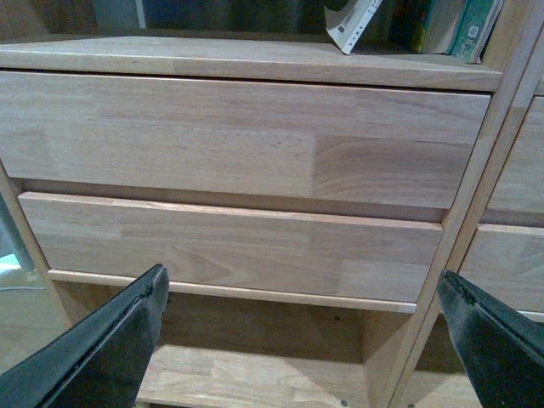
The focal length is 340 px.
Q: how much further does the gripper need to advance to be level with the teal book at <462, 21>
(in cm)
A: 35.7
Q: What's the image-vertical offset of the teal book at <462, 21> from the gripper's line in the wrist camera, in cm? Positive means up.
A: 6.3
Q: In order to align with the teal book at <462, 21>, should the arm translate left or right?
A: right
